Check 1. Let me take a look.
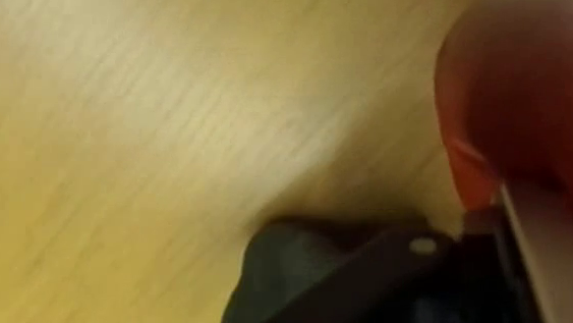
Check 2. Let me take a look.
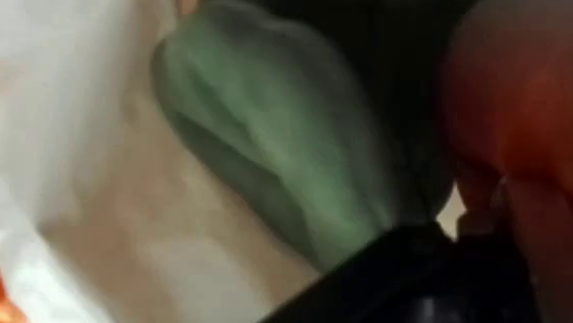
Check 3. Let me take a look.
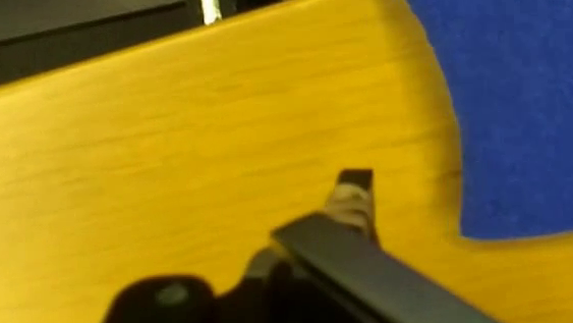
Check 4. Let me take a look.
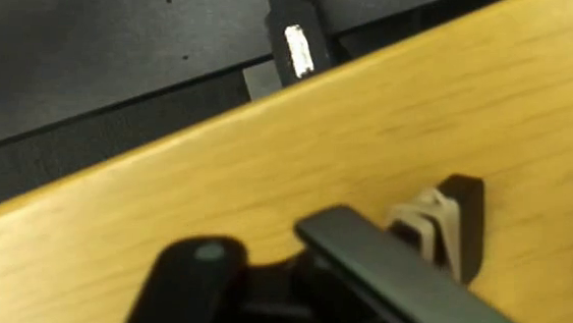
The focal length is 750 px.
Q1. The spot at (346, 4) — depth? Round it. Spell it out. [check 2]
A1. Fifteen centimetres

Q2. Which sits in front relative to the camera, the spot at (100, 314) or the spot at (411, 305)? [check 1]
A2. The spot at (411, 305)

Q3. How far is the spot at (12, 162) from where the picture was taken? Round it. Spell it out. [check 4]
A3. Thirty-six centimetres

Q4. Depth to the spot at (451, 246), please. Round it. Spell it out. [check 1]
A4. Twelve centimetres

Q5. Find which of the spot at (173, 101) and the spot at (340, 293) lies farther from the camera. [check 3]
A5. The spot at (173, 101)

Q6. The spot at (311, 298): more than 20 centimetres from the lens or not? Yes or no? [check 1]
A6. No

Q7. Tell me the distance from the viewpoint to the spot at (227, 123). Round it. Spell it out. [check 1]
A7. Twenty-four centimetres

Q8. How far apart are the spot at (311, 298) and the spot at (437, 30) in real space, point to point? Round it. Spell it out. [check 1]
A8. Twelve centimetres

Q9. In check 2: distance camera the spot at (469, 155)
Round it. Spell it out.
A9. Fourteen centimetres

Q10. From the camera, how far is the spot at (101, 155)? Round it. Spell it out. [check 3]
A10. Twenty centimetres

